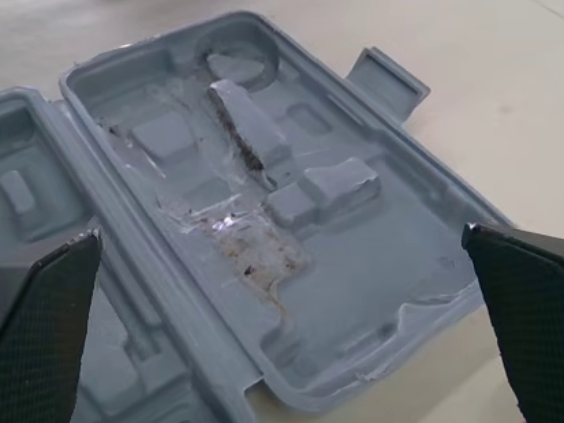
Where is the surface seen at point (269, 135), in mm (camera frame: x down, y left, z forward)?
(-35, 6, 248)

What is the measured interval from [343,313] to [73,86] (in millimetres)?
167

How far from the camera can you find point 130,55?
0.271 meters

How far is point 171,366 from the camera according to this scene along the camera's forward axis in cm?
18.1

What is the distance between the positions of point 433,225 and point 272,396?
9.9 centimetres

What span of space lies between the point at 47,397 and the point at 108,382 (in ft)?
0.345

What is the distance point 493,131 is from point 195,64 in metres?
0.160

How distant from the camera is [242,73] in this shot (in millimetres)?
282

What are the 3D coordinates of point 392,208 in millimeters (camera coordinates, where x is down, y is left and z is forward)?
(-2, -47, 237)

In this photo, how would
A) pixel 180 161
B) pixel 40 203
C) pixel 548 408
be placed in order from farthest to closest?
1. pixel 180 161
2. pixel 40 203
3. pixel 548 408

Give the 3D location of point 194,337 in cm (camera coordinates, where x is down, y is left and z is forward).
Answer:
(4.2, 3.0, 18.1)

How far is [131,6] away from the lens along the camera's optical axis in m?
0.332

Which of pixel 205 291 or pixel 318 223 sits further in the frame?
pixel 318 223

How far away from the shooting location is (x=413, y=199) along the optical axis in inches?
9.50

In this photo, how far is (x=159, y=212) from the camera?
0.217m

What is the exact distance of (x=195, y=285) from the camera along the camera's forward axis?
0.196m

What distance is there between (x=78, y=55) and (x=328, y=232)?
0.181 meters

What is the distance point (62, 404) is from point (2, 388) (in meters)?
0.020

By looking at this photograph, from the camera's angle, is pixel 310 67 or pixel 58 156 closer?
pixel 58 156

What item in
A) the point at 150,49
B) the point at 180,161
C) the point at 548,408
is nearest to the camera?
the point at 548,408

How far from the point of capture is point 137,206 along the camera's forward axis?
0.217m

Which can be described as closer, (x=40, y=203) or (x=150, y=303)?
(x=150, y=303)

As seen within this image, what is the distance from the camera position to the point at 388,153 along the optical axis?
0.825 feet
